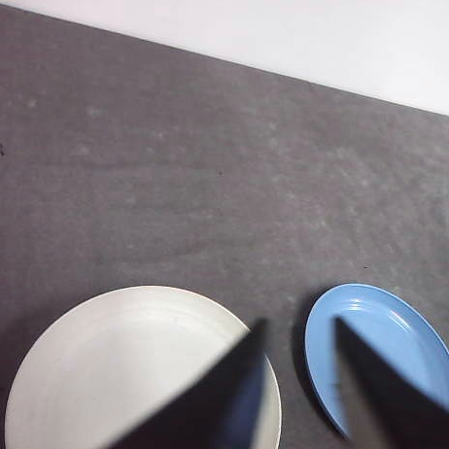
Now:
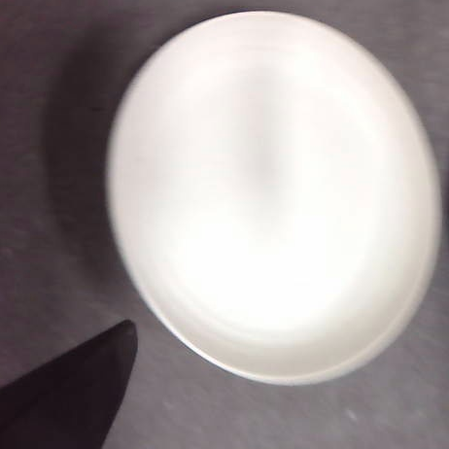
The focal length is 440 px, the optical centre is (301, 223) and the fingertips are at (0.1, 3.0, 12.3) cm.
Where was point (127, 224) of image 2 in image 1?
out of view
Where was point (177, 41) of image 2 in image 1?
[49, 329]
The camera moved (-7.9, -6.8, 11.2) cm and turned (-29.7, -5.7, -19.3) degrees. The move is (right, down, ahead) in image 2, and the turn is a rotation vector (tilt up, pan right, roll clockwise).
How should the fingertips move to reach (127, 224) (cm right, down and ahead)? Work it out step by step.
Match in image 1: out of view, so can't triangulate
Depth ≈ 21.1 cm
Right of the camera = (x - centre x) * depth / focal length = (127 - 301) * 21.1 / 440 = -8.3 cm
Down from the camera = (y - centre y) * depth / focal length = (224 - 223) * 21.1 / 440 = 0.0 cm
Offset = (right, down, depth) - fingertips = (-8.3, 0.0, 21.1) - (0.1, 3.0, 12.3) = (-8.4, -3.0, 8.8) cm
Between the fingers? no
